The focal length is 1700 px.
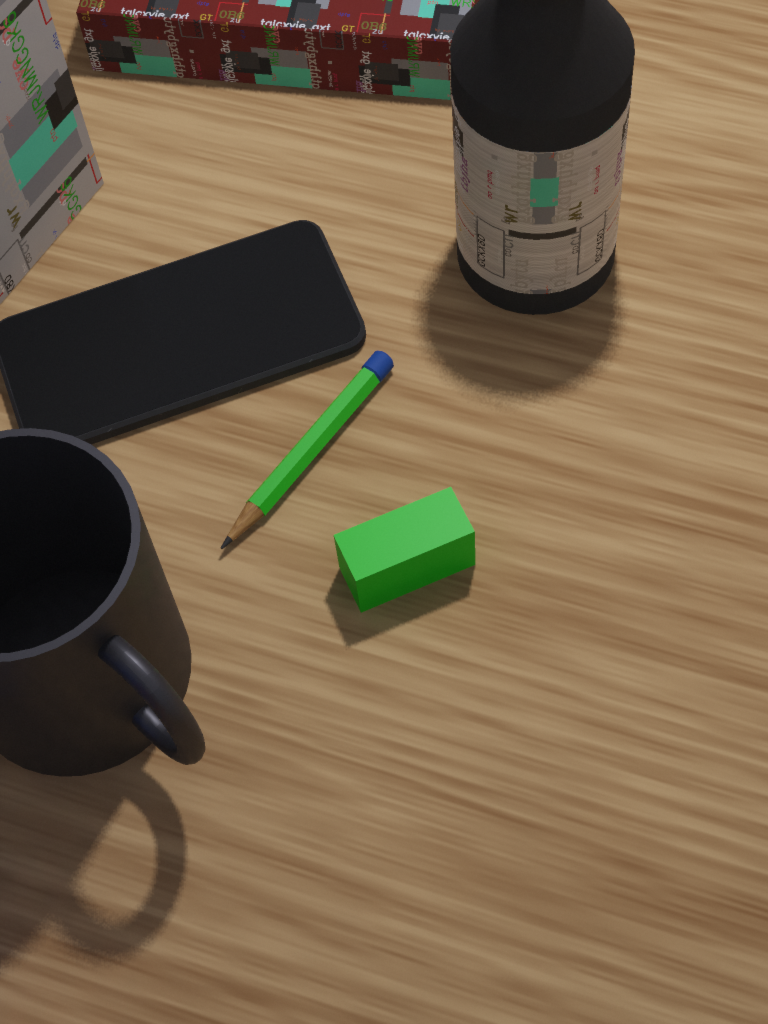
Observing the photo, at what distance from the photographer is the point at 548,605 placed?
0.659 meters

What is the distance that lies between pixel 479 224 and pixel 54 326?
0.615ft

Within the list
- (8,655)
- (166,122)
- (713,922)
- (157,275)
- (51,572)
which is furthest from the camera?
(166,122)

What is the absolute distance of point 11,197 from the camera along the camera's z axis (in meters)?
0.714

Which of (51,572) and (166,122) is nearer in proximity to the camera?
(51,572)

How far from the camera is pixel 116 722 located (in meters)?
0.609

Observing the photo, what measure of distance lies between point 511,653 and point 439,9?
0.987ft

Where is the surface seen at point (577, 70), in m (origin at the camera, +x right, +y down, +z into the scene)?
(0.070, -0.159, 0.611)

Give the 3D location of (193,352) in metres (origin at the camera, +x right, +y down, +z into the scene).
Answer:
(-0.080, -0.067, 0.716)

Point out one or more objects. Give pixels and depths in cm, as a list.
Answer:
- mug (60,587): 67.1 cm
- phone (180,335): 72.0 cm

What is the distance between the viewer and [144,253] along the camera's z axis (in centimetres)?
75.3

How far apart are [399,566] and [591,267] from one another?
0.160m

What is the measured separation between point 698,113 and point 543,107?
0.182 meters

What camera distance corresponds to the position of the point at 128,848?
2.041ft

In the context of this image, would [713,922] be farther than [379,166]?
No

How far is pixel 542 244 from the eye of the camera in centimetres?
68.2

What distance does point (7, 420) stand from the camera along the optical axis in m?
0.715

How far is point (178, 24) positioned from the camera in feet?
2.523
